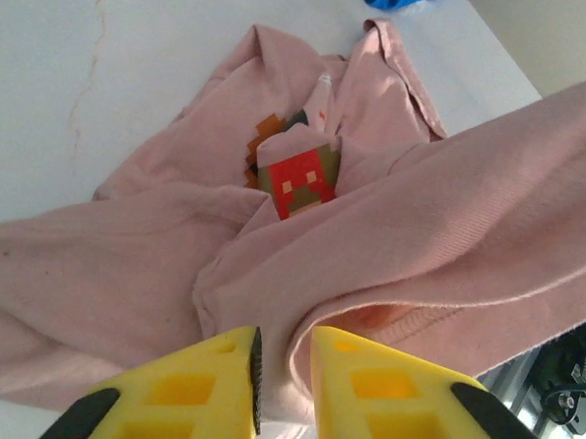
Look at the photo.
1. Tell me the sideways distance I'd have to cover to line up with the pink t-shirt seen at (112, 252). Use centimeters. Tell me briefly.
From here, 9.5 centimeters to the left.
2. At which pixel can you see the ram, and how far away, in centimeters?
I can't see the ram here.
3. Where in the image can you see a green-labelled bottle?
I don't see the green-labelled bottle anywhere in the frame.
